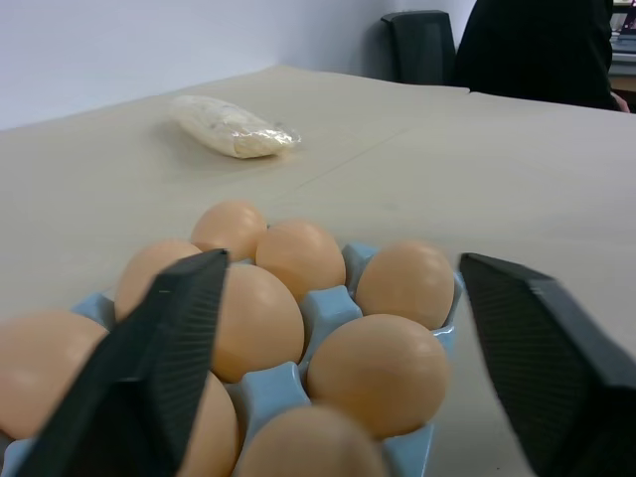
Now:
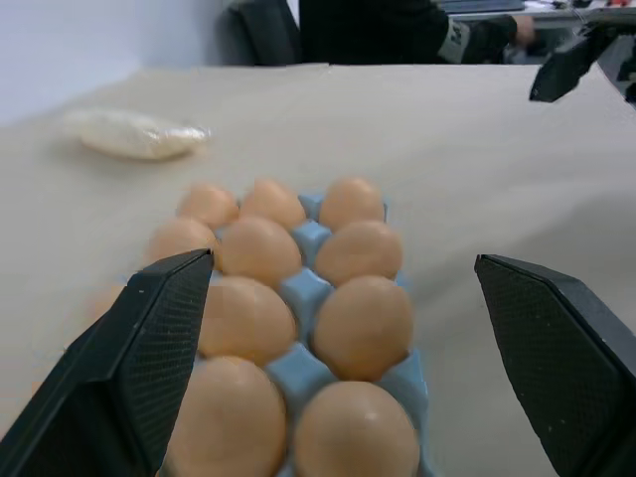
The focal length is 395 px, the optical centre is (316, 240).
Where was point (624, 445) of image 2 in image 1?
on the gripper
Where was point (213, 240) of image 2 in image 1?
hidden
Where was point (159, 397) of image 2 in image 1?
on the gripper
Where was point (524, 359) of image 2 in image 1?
on the gripper
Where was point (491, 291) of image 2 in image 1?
on the gripper
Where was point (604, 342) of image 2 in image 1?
on the gripper
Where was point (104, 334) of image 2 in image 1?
on the gripper
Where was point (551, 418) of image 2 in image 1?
on the gripper
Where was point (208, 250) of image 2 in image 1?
on the gripper
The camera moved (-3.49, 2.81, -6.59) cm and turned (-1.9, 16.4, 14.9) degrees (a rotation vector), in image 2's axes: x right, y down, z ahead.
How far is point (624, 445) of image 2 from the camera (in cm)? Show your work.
Match in image 1: it moves with the camera, so can't triangulate
Depth ≈ 5.8 cm
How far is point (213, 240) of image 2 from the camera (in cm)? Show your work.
Match in image 1: hidden, so can't triangulate
Depth ≈ 22.8 cm
